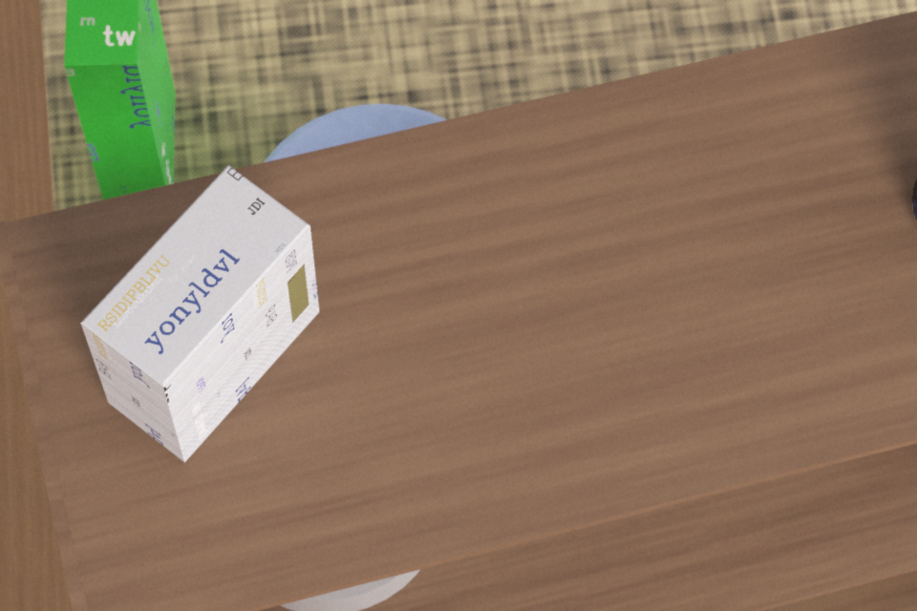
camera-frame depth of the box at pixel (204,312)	83.4 cm
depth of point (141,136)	129.1 cm
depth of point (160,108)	133.4 cm
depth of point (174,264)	84.1 cm
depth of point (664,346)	91.8 cm
